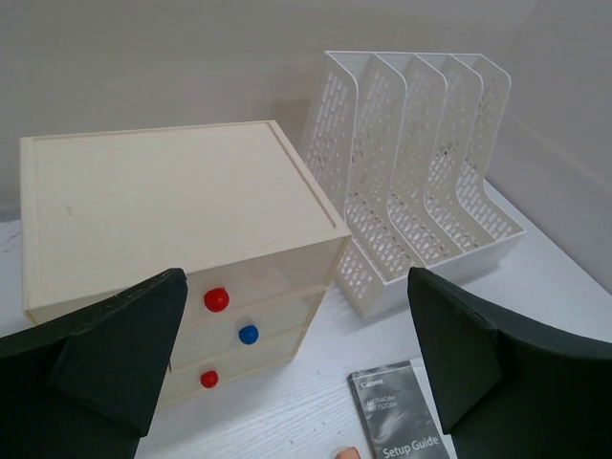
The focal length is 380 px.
[INFO] fingertip-to-grey booklet seen at 394,411 distance: 38.7cm.
[INFO] jaw tips to the drawer box seen at 274,351 forward along the tool axis: 8.5cm.
[INFO] L/R offset from the jaws to the red knob seen at 215,298: 6.4cm left.
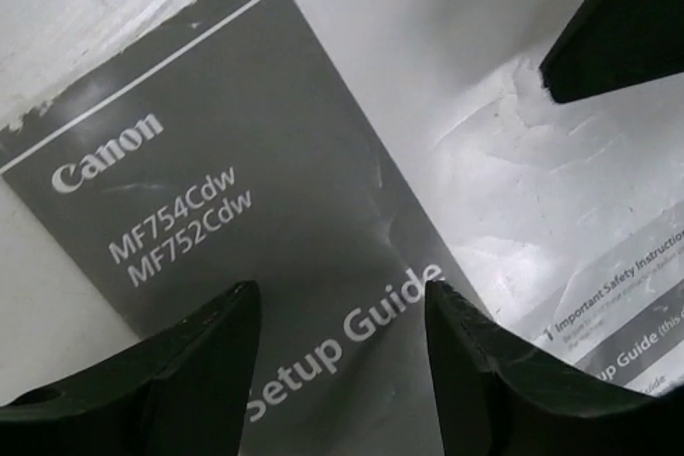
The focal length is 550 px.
[INFO] fingertip-to-grey booklet seen at 213,158 distance: 5.1cm.
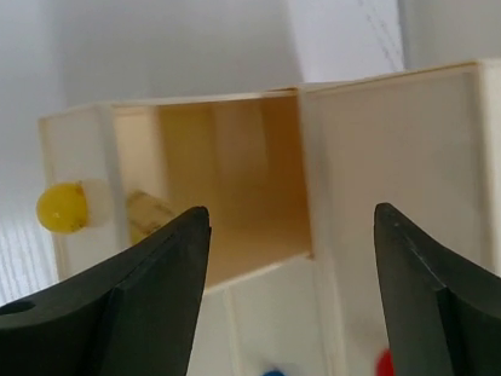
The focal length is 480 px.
[INFO] fingertip-to-yellow knob seen at 62,207 distance: 8.6cm.
